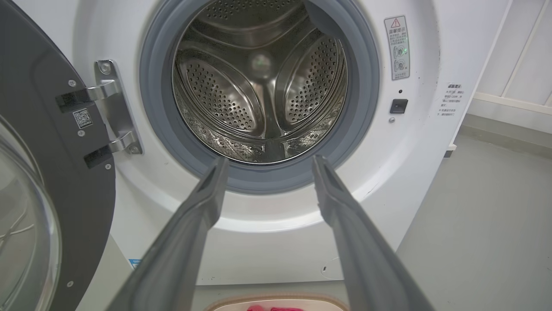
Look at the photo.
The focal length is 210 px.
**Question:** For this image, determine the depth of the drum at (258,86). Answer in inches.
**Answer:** 25.9

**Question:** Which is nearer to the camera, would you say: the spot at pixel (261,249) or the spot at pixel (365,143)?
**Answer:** spot at pixel (365,143)

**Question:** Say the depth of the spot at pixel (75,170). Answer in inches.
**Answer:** 9.7

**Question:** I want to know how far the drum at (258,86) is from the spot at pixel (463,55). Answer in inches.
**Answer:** 19.6

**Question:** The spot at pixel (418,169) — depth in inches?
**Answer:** 13.9

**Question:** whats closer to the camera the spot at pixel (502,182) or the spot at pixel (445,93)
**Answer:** spot at pixel (445,93)

